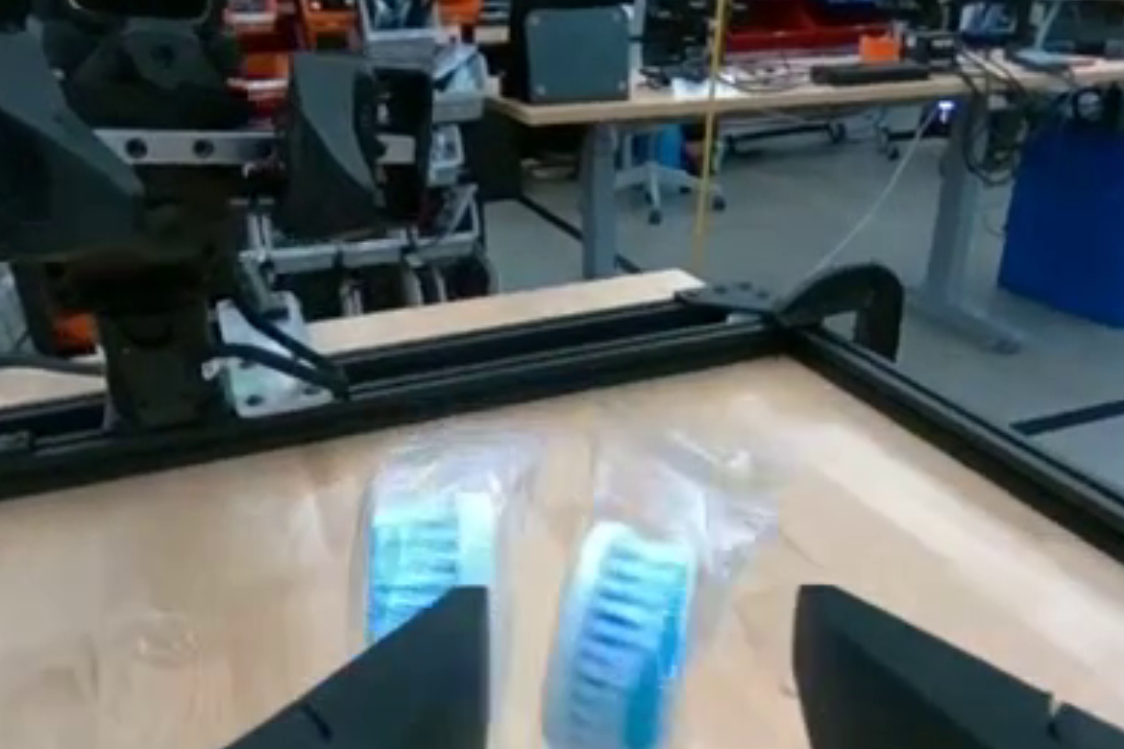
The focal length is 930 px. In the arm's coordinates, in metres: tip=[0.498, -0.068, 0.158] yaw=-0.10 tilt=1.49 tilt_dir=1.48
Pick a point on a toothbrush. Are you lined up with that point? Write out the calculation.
Toothbrush: at (621, 646)
Where the gripper would land if lowered vertically: (642, 727)
Gap right in the picture ≈ -0.002 m
Gap up in the picture ≈ 0.008 m
Picture right, in the arm's axes = (cos(yaw), sin(yaw)) = (cos(-0.10), sin(-0.10)) = (0.995, -0.100)
Picture up, in the arm's axes = (-sin(yaw), cos(yaw)) = (0.100, 0.995)
Move = gap right · picture right + gap up · picture up = -0.002 · (0.995, -0.100) + 0.008 · (0.100, 0.995) = (-0.001, 0.008) m
Target = tip + move = (0.498, -0.068) + (-0.001, 0.008) = (0.497, -0.060) m
Length of the move = √((-0.001)² + 0.008²) = 0.008 m
Lined up (within 0.02 m)? 0.008 < 0.02, so yes
